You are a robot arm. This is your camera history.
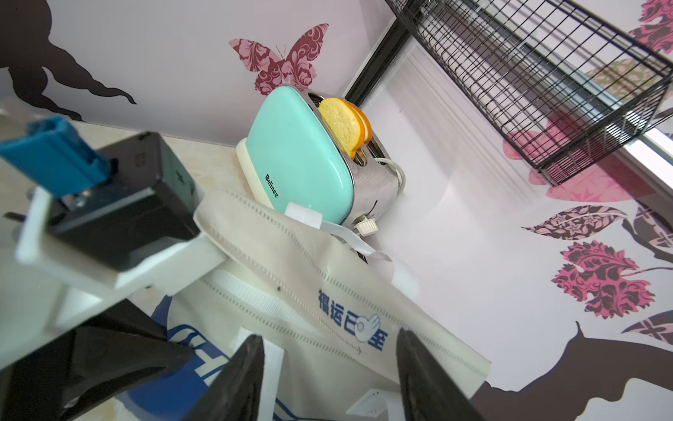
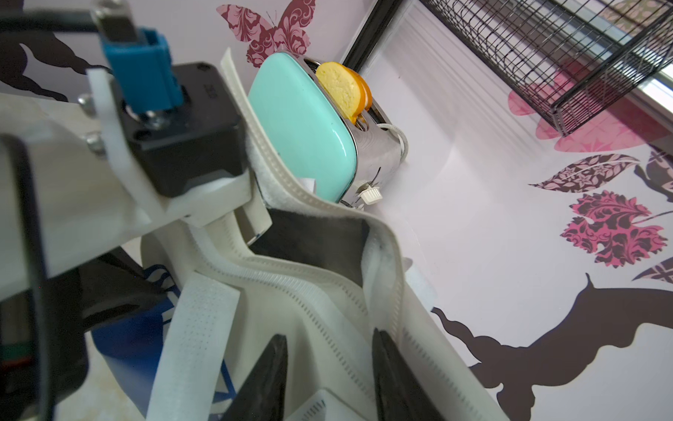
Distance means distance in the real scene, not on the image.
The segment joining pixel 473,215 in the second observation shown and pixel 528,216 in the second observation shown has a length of 0.072 m.
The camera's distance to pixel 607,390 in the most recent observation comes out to 0.329 m.
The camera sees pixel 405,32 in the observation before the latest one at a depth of 0.480 m.
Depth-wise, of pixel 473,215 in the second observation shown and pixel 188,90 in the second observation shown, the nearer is pixel 188,90 in the second observation shown.
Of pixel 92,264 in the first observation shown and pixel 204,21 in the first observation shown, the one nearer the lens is pixel 92,264 in the first observation shown.
